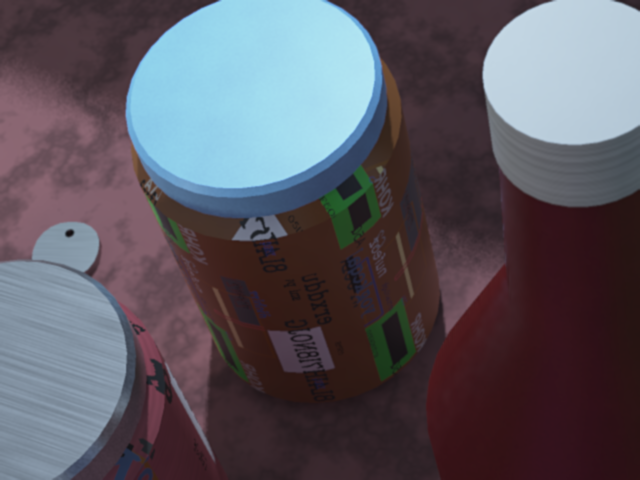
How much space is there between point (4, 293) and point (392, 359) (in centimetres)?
16.0

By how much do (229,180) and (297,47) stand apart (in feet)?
0.173

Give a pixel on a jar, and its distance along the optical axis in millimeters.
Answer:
[287, 194], 454 millimeters

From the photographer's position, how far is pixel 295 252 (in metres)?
0.472

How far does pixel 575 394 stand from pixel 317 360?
9.47 inches

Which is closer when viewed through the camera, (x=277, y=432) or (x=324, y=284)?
(x=324, y=284)

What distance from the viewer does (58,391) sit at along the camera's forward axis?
0.419 metres

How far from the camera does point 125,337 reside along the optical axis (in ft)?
1.393

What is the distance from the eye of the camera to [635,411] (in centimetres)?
29.4

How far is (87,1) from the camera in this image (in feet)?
2.281

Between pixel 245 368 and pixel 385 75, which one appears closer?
pixel 385 75

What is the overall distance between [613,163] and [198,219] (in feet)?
0.804

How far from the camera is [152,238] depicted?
61.5cm

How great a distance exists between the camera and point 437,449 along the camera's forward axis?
1.098 feet

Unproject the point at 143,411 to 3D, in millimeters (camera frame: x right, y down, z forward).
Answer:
(-50, 48, 429)

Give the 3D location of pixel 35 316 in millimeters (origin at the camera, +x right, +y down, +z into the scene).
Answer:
(-81, 22, 434)

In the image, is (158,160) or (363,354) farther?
(363,354)

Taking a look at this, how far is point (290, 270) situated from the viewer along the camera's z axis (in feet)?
1.574
